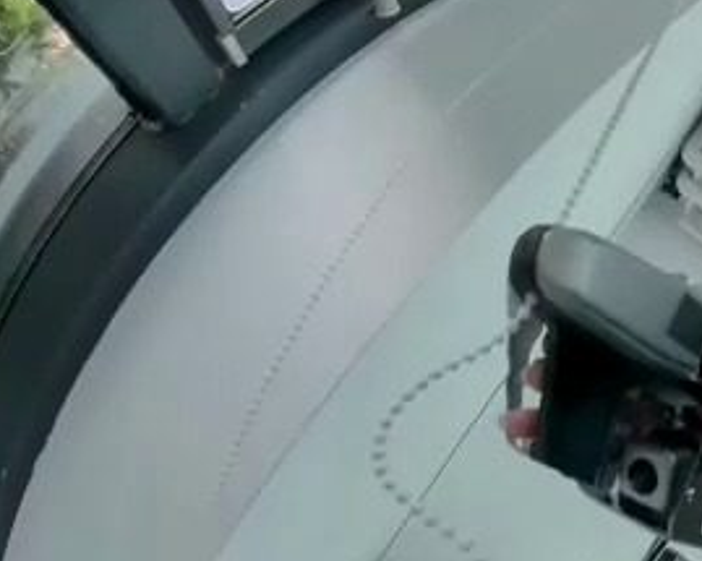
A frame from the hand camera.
> Find the distance between the surface at (450, 512) and the surface at (570, 142). I need it in m.
1.523 m
> How far back from the lens is the surface at (559, 37) in m?
0.353 m
> What's the spatial distance between the surface at (395, 395) and the surface at (559, 37) in m?
0.396 m
> If you measured straight from the surface at (700, 126) to the surface at (178, 397) with a ruler, what would you get in m?
2.158 m
